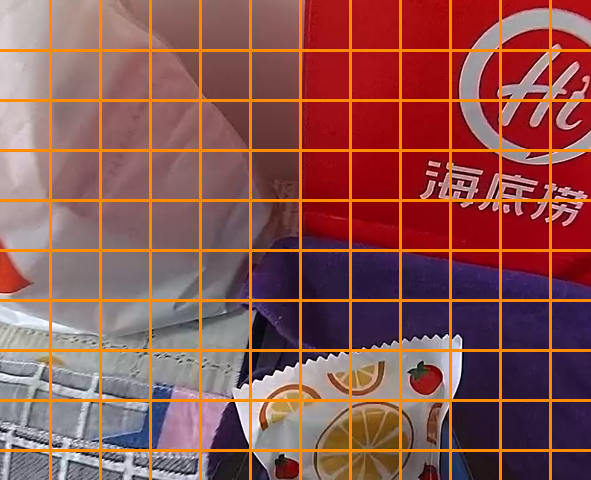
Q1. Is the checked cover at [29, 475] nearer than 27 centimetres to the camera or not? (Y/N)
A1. Y

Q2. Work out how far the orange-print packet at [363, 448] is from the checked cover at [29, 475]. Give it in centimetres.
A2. 20.7 centimetres

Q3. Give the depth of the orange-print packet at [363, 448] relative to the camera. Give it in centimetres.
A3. 9.6 centimetres

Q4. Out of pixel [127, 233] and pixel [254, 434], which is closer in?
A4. pixel [254, 434]

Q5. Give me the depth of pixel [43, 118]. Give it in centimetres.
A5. 11.7 centimetres

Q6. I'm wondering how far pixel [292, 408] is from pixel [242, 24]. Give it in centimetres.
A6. 25.6 centimetres

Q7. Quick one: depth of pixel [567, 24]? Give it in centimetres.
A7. 13.6 centimetres

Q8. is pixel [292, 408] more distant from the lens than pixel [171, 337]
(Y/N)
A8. N

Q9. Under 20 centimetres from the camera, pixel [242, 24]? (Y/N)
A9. N

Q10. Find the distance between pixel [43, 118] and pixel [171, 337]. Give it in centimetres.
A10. 16.2 centimetres

